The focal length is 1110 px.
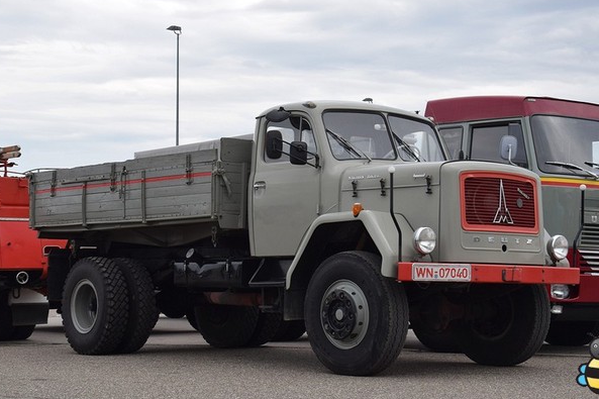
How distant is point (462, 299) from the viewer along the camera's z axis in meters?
10.8

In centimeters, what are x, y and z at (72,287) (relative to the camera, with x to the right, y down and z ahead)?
(-273, 106, 1331)

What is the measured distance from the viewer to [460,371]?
10.5 m

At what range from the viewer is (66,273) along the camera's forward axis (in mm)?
14215

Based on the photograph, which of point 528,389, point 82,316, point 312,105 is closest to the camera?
point 528,389

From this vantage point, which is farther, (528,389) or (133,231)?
(133,231)

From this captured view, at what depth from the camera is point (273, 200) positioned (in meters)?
11.3

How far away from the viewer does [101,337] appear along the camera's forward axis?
41.3 feet

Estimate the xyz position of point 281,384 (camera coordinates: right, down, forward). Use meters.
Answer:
(-0.15, 1.55, 9.25)

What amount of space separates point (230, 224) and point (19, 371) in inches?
103

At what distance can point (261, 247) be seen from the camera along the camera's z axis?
453 inches

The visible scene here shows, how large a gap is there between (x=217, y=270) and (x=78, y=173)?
2.68m

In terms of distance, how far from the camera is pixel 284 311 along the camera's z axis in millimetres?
10856

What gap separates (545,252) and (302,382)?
2888 millimetres

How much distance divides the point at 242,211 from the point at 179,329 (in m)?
7.62

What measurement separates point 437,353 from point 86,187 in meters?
4.67

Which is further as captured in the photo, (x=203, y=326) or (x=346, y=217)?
(x=203, y=326)

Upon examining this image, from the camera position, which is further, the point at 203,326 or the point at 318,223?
the point at 203,326

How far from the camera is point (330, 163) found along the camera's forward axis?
10.8 m

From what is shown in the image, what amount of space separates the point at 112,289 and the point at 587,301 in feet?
17.6

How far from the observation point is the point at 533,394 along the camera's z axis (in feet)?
27.8

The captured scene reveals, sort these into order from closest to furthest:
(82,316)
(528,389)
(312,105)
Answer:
1. (528,389)
2. (312,105)
3. (82,316)

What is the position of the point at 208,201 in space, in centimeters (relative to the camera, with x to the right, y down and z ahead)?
(-95, 2, 1160)
